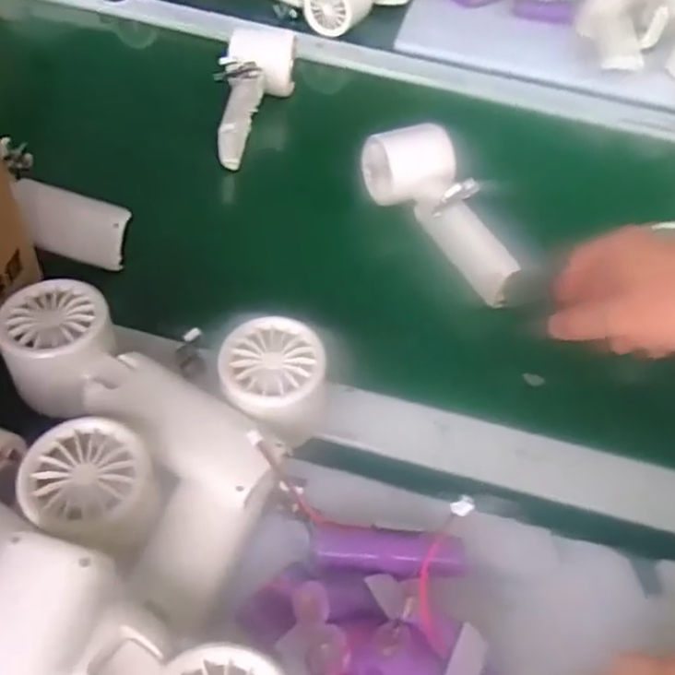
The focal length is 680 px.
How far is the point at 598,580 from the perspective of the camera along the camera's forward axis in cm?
33.2

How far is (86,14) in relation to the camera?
2.497 feet

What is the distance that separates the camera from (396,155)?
0.507 m

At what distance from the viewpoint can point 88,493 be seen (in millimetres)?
288

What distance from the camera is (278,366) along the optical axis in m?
0.343

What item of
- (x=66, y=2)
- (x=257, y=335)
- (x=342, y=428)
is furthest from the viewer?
(x=66, y=2)

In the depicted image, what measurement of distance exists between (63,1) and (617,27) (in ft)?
1.948

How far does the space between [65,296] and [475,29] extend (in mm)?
593

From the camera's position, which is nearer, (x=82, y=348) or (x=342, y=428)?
(x=82, y=348)

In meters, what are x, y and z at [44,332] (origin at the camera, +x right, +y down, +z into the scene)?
(-0.146, -0.003, 0.340)

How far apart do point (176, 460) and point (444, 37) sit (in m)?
0.604

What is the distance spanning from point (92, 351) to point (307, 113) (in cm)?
61.7

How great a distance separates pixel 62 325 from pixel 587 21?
65.6cm

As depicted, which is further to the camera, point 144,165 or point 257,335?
point 144,165

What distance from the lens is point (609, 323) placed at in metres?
0.355

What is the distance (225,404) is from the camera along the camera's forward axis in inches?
13.21

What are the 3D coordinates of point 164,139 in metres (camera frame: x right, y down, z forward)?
(-0.208, -0.238, 0.820)

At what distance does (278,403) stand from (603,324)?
17.5 centimetres

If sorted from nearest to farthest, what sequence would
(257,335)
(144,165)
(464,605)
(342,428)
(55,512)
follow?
1. (55,512)
2. (464,605)
3. (257,335)
4. (342,428)
5. (144,165)

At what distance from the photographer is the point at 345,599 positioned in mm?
286

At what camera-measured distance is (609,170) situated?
80.1 centimetres

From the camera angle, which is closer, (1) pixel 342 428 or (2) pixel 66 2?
(1) pixel 342 428

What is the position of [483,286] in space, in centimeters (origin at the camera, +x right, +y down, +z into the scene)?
(10.2, -3.6, 47.3)
